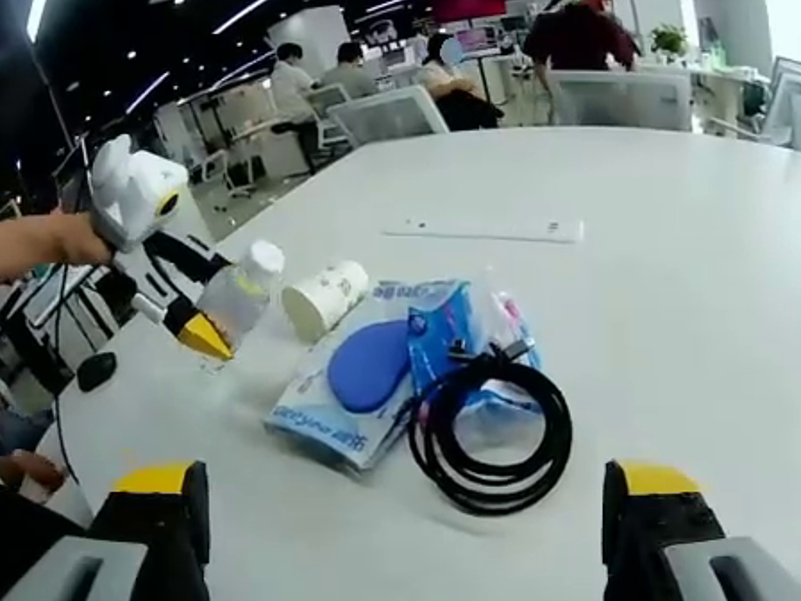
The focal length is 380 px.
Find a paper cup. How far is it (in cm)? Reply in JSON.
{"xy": [315, 301], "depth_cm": 40.3}
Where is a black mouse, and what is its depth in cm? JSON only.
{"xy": [97, 367], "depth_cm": 49.4}
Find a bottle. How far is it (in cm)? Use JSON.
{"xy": [235, 299], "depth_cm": 28.8}
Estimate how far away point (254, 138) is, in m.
4.336
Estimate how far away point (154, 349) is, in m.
0.522
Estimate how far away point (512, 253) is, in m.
0.463
